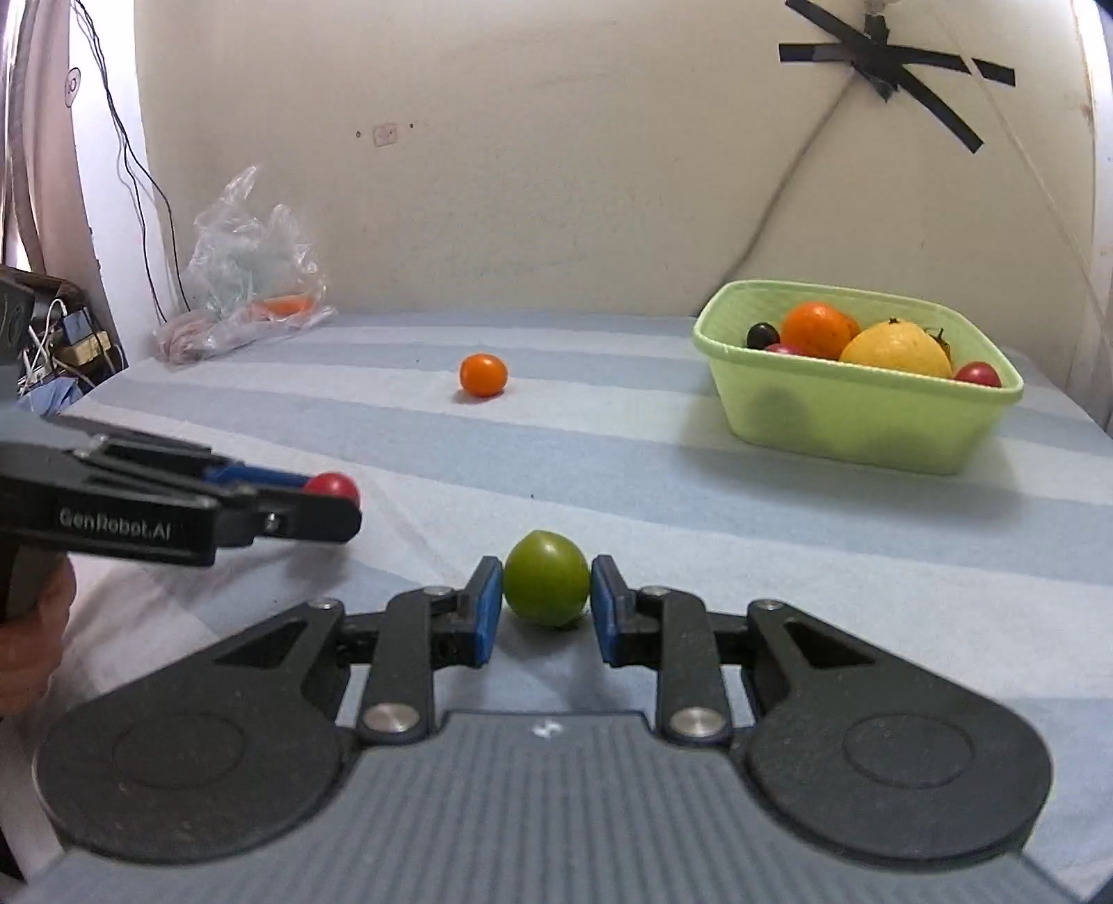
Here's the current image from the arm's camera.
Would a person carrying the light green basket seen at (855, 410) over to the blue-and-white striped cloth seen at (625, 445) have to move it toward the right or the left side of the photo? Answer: left
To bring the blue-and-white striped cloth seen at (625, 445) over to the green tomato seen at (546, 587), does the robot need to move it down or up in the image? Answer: down
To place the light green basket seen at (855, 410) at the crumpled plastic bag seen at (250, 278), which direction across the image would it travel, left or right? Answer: left
